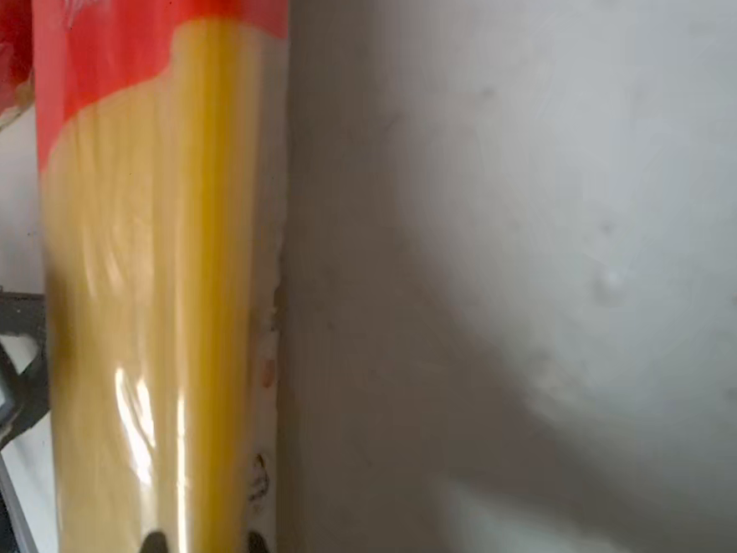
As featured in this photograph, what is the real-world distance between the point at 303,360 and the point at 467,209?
4.5 centimetres

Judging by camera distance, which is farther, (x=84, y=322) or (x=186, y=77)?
(x=84, y=322)

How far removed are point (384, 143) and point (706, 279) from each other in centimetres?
4.5

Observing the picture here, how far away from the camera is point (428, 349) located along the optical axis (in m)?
0.098

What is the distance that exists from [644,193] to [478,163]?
0.020 metres

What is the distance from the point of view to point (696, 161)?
0.073 meters

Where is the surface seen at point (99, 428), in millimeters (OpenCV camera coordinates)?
(-51, 28, 100)

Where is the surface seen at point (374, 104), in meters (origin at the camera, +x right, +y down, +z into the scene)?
(0.000, -0.027, 0.098)

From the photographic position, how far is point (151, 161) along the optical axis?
0.083 m

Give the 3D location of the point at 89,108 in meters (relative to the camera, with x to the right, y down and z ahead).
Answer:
(-0.052, -0.030, 0.096)

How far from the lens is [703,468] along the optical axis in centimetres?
7.9

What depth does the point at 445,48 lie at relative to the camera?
88mm

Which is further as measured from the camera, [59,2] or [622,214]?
[59,2]

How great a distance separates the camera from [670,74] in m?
0.073

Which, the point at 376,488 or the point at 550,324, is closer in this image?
the point at 550,324

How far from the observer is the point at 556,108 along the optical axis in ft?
0.262

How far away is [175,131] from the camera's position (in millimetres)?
78

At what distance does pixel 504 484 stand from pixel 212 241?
54mm

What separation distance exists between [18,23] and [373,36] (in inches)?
5.88

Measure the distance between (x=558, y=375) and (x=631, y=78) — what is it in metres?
0.036

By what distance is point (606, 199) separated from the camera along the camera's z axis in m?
0.079
